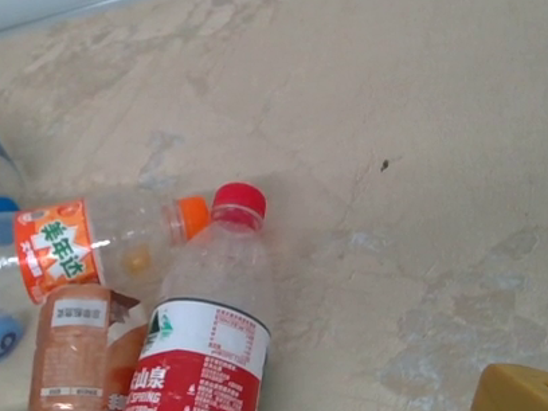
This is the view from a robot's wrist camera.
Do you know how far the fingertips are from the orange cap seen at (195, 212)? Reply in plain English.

I'd put it at 23.0 centimetres.

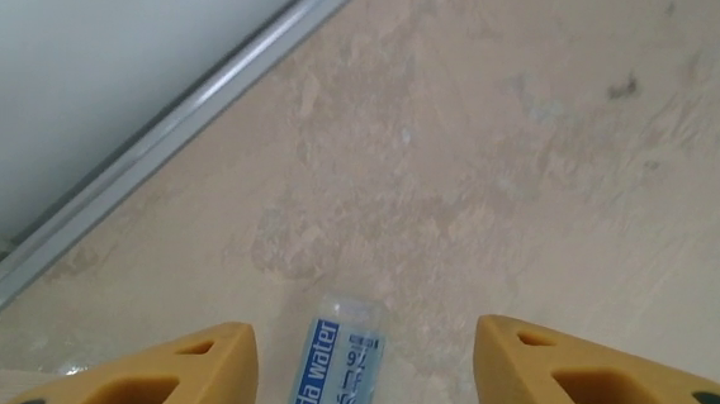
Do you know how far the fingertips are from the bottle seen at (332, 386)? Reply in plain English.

I'd put it at 26.4 centimetres.

